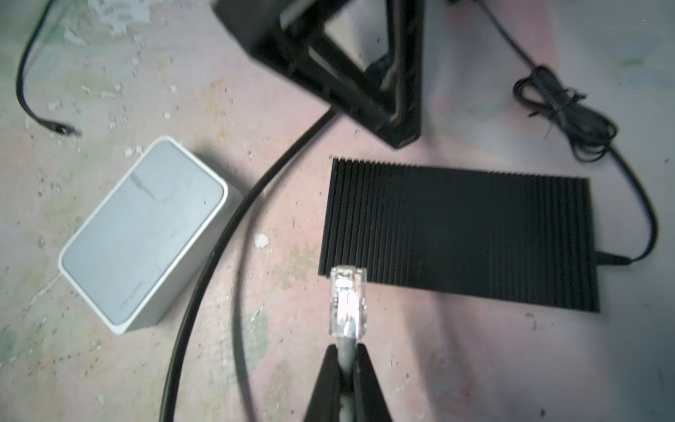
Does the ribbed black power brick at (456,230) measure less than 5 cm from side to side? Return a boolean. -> False
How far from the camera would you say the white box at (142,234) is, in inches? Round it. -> Looks like 6 in.
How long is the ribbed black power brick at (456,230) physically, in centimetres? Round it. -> It's about 17 cm long.
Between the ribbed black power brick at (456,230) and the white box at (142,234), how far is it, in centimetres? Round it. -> Straight line: 20 cm.
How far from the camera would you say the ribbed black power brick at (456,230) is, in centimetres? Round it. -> It's roughly 15 cm from the lens.
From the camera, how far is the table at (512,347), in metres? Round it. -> Maybe 0.14 m.
